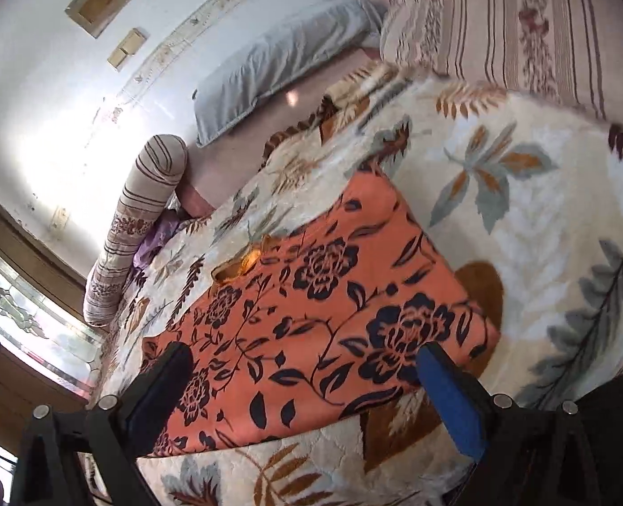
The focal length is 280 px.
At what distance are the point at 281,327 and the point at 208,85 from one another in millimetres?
685

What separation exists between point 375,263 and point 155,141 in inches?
29.54

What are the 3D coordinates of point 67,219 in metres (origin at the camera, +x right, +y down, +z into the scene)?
(-1.229, -0.184, 0.980)

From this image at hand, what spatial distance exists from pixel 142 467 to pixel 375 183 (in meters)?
0.525

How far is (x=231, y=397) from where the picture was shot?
0.738 ft

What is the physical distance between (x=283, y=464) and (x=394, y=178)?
0.340 m

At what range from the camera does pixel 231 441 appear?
201 mm

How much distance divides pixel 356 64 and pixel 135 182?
2.168 feet

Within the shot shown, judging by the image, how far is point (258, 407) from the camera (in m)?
0.201

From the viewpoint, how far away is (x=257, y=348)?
25.0cm

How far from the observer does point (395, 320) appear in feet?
0.613

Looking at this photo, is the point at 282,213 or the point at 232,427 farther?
the point at 282,213

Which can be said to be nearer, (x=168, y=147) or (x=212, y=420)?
(x=212, y=420)

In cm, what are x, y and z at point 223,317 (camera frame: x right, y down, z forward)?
(-11.4, 8.4, 33.9)

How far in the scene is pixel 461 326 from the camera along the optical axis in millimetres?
153

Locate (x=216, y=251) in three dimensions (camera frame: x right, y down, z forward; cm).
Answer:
(-20.0, -0.4, 55.9)

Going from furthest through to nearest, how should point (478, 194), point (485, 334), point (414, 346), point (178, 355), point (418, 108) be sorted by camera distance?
point (418, 108), point (478, 194), point (414, 346), point (485, 334), point (178, 355)

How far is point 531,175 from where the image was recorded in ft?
0.630

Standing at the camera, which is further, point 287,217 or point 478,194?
point 287,217

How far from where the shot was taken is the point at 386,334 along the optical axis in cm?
18.4

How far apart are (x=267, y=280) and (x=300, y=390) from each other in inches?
6.18

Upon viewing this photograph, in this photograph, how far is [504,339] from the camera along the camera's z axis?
14.6 centimetres

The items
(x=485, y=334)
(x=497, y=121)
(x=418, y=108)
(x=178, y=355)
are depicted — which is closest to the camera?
(x=178, y=355)
